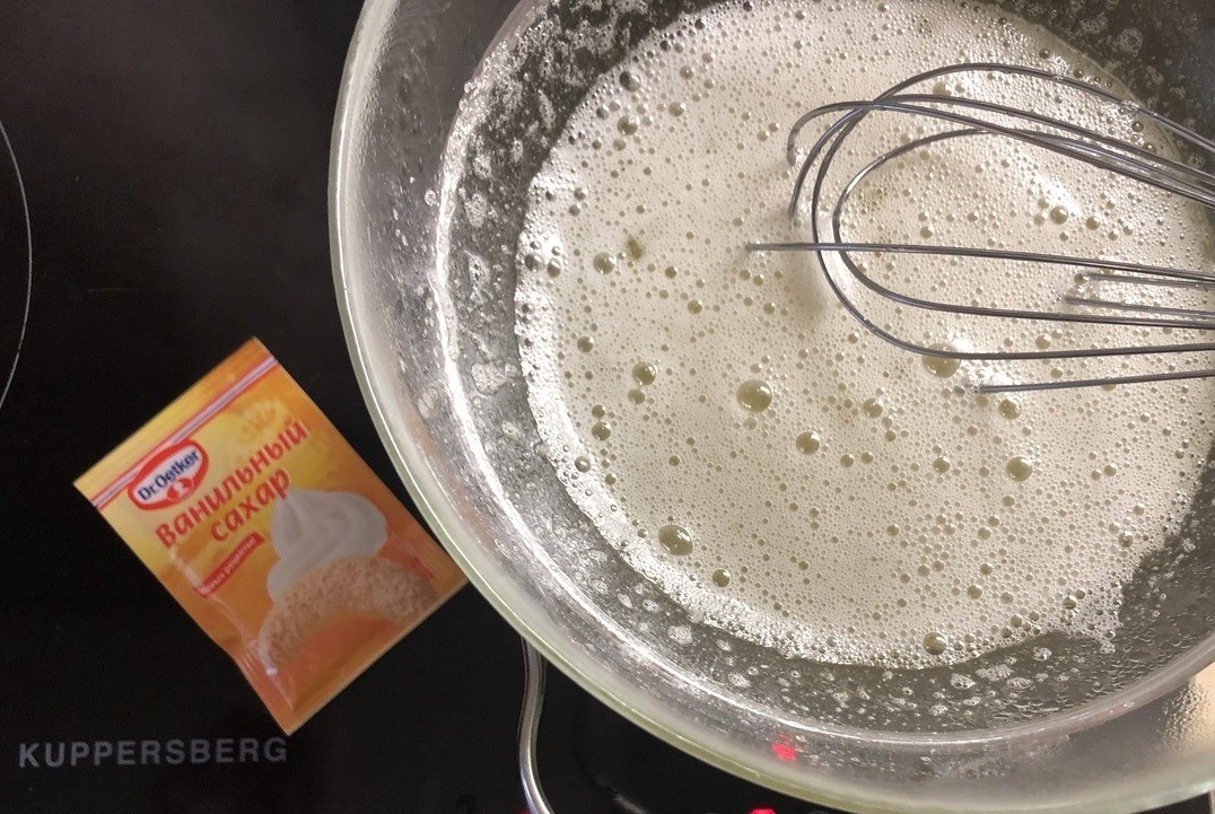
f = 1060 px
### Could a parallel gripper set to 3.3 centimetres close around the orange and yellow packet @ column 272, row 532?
no

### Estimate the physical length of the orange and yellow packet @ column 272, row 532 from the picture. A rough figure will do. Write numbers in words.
ten centimetres

